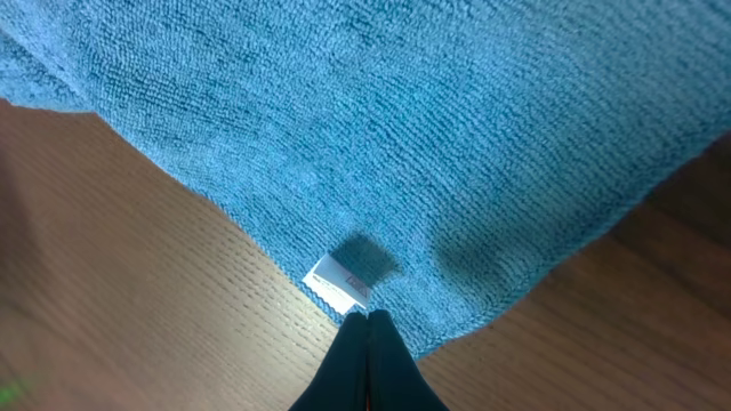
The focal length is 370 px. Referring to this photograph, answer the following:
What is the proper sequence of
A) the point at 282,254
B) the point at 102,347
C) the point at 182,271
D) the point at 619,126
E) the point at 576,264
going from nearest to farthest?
1. the point at 619,126
2. the point at 576,264
3. the point at 282,254
4. the point at 182,271
5. the point at 102,347

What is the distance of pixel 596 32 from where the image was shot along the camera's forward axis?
0.302 feet

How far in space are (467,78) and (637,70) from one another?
0.041 m

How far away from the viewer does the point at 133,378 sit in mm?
203

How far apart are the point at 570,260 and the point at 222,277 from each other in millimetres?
139

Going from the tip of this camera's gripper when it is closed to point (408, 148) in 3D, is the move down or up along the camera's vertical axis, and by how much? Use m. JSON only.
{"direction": "up", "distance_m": 0.051}

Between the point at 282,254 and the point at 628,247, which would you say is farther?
the point at 282,254

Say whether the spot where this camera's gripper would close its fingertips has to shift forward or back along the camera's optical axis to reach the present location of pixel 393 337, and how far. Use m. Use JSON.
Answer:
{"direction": "back", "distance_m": 0.018}

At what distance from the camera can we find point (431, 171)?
112mm

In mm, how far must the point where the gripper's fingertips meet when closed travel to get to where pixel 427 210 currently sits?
44

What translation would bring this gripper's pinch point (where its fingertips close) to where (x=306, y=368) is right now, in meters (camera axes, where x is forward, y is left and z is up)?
(0.065, 0.024, -0.036)

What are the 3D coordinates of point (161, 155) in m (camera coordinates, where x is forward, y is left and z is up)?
(0.139, 0.075, 0.018)

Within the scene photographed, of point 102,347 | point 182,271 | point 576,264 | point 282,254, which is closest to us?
point 576,264

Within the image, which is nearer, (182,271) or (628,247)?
(628,247)

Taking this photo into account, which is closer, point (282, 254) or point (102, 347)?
point (282, 254)

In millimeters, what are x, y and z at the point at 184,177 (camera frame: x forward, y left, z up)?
(143, 69, 10)

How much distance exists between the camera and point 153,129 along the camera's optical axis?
134 mm

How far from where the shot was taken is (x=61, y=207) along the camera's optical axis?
195mm

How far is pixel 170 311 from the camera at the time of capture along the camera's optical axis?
18.2 centimetres

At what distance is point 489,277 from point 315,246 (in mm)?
61

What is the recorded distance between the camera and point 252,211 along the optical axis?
5.63 inches

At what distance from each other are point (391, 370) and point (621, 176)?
8.3 cm

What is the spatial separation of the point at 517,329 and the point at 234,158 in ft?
0.381

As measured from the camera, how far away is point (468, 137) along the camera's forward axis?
10.7cm

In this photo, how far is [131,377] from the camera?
203mm

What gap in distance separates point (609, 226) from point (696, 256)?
25 millimetres

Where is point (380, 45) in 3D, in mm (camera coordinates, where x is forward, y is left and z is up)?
(105, -5, 45)
